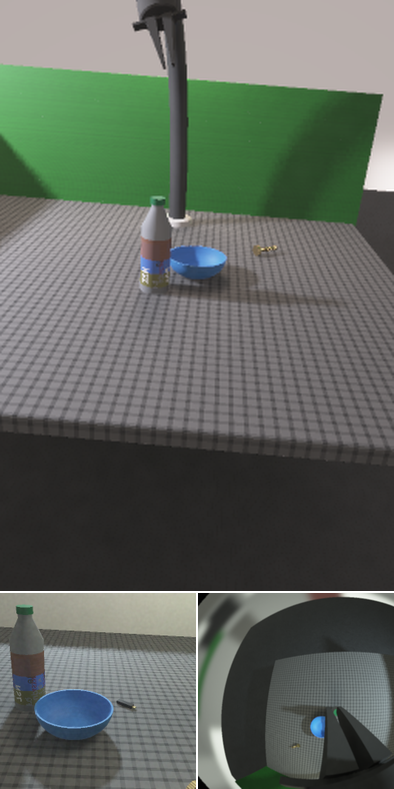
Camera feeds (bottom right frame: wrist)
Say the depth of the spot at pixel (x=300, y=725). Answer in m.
Roughly 0.582 m.
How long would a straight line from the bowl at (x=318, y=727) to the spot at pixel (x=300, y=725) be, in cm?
Best guess: 13.4 cm.
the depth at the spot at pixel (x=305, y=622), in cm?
Roughly 180.7 cm from the viewpoint.
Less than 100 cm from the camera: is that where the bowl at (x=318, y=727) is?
yes
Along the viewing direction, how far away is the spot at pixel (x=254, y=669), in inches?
It's 85.3 in away.
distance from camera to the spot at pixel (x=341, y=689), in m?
Its depth is about 0.514 m.
